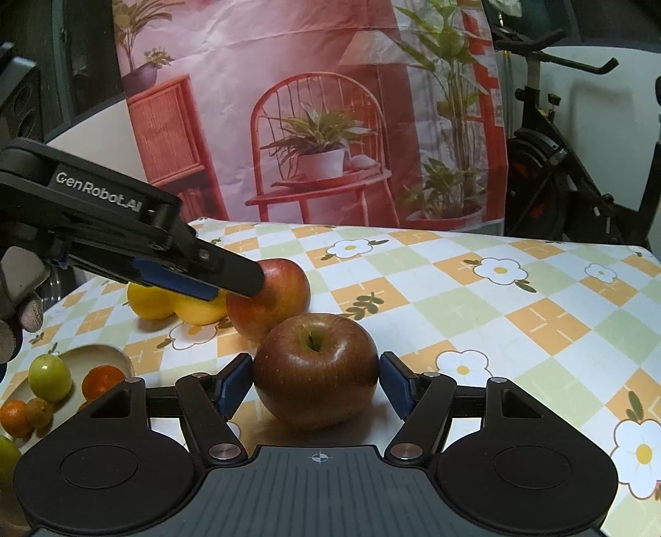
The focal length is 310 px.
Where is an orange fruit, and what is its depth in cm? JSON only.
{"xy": [102, 377], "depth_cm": 17.9}
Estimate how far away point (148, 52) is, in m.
0.589
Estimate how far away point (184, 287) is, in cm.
17.7
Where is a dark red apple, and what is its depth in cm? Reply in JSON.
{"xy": [317, 362], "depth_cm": 12.3}
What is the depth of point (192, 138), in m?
0.752
